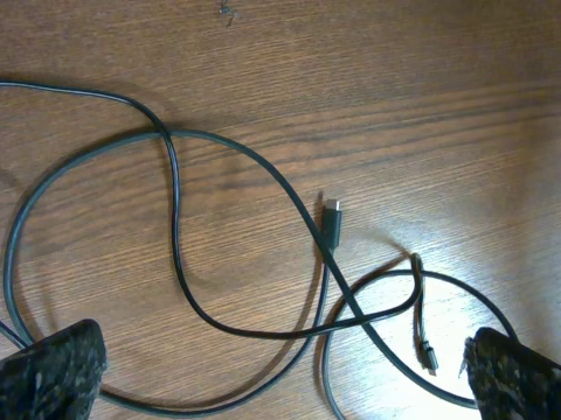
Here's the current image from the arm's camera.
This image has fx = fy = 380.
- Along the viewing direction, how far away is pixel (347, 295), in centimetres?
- 25.0 cm
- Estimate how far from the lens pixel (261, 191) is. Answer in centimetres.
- 22.9 cm
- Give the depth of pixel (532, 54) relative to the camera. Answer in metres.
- 0.263 m
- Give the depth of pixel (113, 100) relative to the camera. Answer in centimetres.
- 20.5 cm
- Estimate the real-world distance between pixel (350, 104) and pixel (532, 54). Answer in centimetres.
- 14.7 cm
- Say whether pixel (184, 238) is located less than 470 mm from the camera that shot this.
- yes
